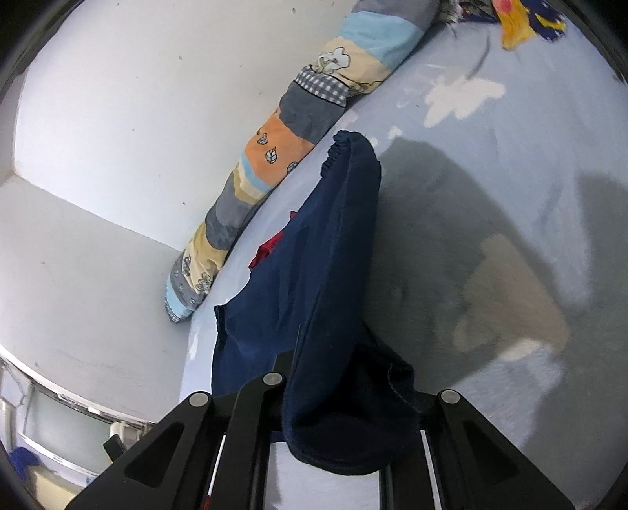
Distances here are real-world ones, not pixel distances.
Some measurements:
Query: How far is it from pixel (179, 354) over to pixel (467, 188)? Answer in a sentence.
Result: The straight-line distance between pixel (179, 354) and pixel (467, 188) is 130.0 centimeters.
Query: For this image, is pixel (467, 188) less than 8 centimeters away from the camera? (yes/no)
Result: no
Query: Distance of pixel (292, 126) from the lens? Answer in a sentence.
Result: From the lens, pixel (292, 126) is about 56.2 centimeters away.
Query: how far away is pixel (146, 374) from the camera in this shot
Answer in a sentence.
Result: Pixel (146, 374) is at a depth of 83.3 centimeters.
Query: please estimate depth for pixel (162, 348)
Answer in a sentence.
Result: Relative to the camera, pixel (162, 348) sits at a depth of 98.2 centimeters.
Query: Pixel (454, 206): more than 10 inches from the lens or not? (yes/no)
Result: no
